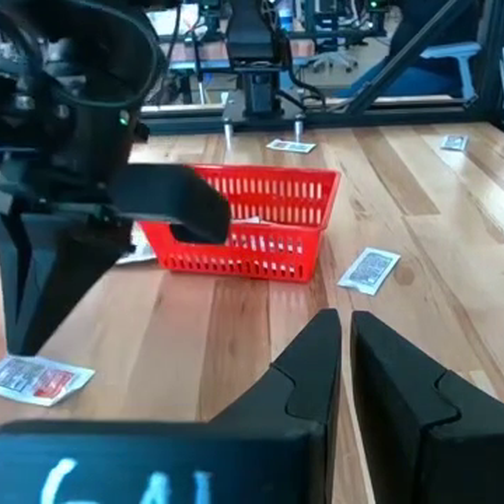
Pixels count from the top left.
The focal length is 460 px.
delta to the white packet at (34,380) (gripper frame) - Left 7 in, then down 4 in, then forward 6 in.
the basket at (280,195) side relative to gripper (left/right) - Left.
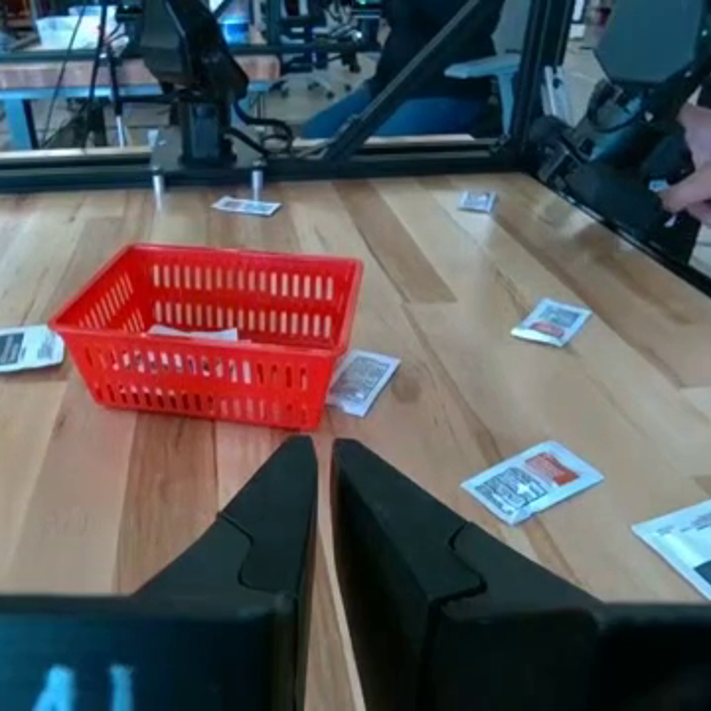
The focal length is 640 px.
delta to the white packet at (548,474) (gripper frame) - Right 5 in, then down 4 in, then forward 7 in.
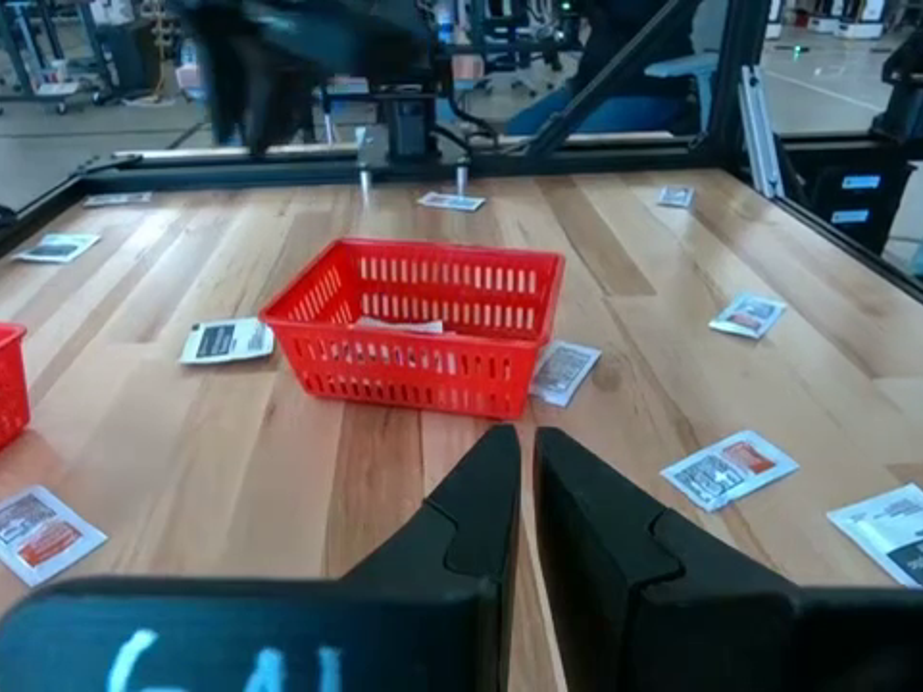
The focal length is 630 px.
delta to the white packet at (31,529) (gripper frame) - Left 8 in, then down 5 in, then forward 5 in.
